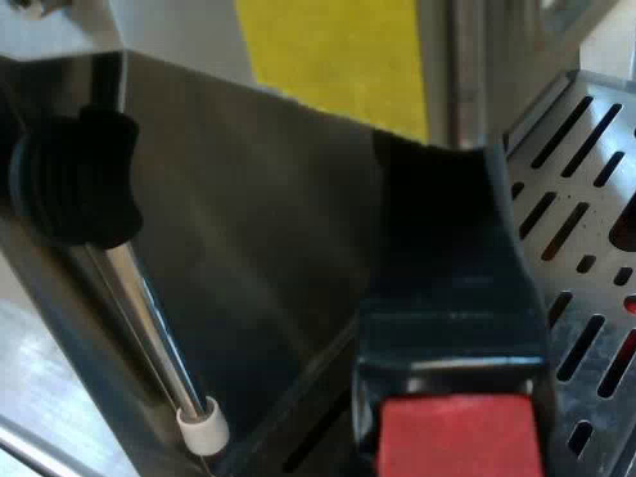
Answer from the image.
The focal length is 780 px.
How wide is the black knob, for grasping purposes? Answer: About 2.5cm.
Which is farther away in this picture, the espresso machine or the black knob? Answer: The espresso machine.
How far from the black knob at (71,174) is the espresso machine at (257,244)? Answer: About 7.7cm.
